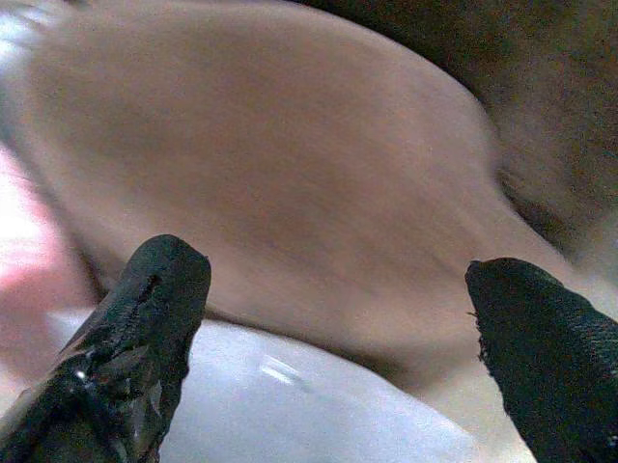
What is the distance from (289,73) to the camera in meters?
0.441

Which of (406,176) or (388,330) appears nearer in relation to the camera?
(388,330)

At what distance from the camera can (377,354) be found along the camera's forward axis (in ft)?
0.961

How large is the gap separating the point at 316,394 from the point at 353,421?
2.8 centimetres

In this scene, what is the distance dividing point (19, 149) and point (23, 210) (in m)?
0.081

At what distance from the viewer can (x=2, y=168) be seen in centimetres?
38.3

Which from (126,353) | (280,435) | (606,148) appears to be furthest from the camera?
(606,148)

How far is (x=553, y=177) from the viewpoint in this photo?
0.336m

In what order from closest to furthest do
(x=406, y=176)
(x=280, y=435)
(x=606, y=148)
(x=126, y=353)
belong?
(x=126, y=353), (x=280, y=435), (x=606, y=148), (x=406, y=176)

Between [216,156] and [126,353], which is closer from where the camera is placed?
[126,353]

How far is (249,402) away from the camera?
235 millimetres

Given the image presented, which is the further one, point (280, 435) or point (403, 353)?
point (403, 353)

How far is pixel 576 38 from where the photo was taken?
1.122ft

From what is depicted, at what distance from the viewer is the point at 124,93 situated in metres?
0.397

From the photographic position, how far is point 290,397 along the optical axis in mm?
240

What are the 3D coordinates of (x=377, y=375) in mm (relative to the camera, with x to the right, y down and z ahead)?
(49, 106, 279)

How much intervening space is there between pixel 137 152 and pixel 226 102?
0.327 ft

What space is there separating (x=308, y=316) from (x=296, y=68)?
0.300 meters

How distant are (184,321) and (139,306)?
0.016 m

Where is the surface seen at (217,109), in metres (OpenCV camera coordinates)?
(-0.090, -0.116, 0.383)

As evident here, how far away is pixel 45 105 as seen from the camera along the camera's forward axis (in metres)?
0.397

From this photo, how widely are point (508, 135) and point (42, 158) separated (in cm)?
47.3

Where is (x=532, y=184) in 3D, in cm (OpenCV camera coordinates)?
(20.8, -4.0, 36.1)
